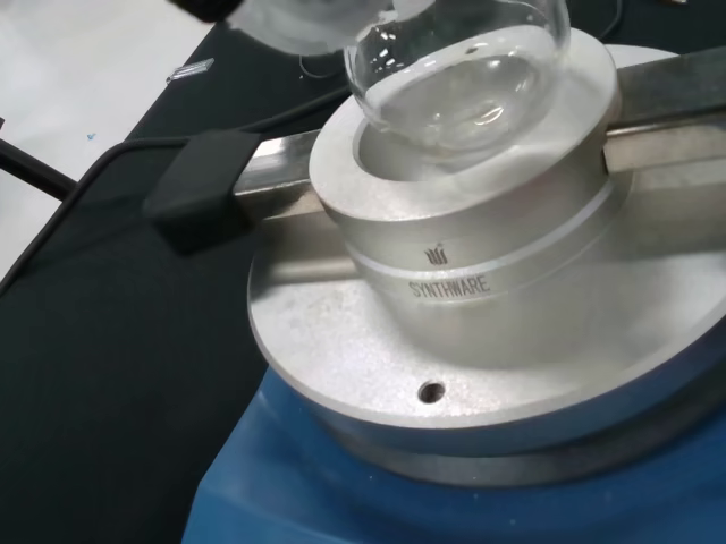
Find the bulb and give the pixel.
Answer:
(461, 67)

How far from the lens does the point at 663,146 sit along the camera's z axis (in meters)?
0.15

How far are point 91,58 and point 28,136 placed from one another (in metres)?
0.67

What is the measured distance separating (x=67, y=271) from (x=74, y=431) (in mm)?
150

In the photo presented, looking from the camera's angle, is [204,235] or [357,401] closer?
[357,401]

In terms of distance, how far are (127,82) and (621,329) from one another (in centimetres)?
324.5

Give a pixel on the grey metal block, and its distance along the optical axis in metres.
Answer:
(477,244), 0.151 metres

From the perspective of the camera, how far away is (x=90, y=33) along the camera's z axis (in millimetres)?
3849

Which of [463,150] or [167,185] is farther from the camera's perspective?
[167,185]

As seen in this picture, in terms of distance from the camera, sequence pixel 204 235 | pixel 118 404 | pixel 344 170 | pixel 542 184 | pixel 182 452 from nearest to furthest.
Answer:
pixel 542 184
pixel 344 170
pixel 204 235
pixel 182 452
pixel 118 404

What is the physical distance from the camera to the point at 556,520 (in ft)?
0.51

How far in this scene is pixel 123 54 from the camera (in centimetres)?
335.7

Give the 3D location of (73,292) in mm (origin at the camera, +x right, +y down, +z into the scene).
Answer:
(-180, 12, 430)

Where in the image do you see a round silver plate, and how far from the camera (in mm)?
[376,368], 160 mm

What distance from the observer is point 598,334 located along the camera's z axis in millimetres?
142

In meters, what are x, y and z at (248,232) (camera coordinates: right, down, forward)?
(-0.035, -0.012, 0.205)

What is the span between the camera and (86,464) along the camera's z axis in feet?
1.04

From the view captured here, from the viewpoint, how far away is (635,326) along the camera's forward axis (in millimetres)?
139

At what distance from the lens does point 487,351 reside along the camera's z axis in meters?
0.15

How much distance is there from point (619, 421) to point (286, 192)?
0.10 metres
